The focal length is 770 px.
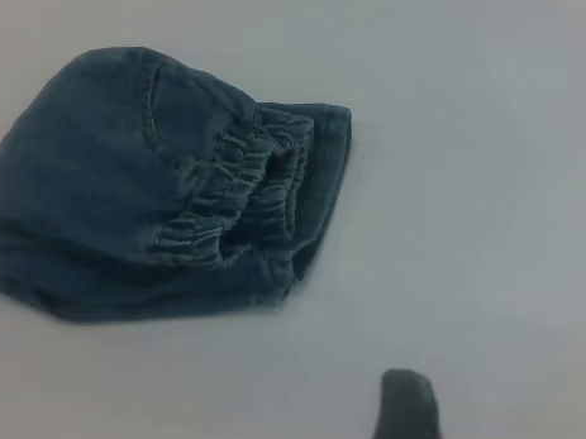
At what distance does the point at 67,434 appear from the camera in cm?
47.6

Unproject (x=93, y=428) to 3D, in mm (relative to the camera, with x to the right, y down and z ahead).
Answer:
(-122, 127, 477)

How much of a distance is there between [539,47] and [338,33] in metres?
0.17

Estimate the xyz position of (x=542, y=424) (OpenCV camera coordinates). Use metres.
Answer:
(0.143, 0.118, 0.441)

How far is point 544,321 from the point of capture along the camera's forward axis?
484 mm

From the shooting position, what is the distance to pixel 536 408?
17.68 inches

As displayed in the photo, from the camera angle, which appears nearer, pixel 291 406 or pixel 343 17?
pixel 291 406

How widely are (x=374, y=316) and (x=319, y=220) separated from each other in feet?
0.27

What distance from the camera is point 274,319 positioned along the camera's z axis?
0.51m

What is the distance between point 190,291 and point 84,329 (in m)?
0.08

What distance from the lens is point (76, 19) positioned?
73.3 cm

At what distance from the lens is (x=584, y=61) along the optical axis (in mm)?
619

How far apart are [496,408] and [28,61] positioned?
0.50m

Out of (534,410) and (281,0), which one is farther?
(281,0)

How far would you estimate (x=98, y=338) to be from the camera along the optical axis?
0.52 m

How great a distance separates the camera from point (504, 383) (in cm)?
46.2

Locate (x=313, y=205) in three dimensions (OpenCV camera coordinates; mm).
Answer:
(14, -10, 549)

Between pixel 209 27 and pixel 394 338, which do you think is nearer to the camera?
pixel 394 338

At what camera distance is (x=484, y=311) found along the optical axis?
1.616ft

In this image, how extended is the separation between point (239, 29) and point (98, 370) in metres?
0.34

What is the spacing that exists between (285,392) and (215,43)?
0.34m
